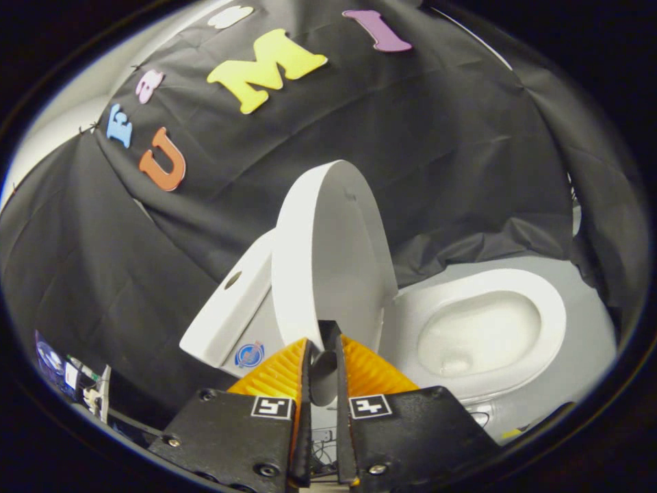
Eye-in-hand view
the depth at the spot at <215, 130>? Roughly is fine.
71 cm
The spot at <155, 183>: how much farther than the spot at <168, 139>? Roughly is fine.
17 cm
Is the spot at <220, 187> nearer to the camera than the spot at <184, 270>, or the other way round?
The spot at <220, 187>
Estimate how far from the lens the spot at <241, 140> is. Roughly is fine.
75 cm
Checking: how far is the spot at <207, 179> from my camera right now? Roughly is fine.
88 cm
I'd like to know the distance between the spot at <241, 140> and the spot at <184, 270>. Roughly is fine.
96 cm
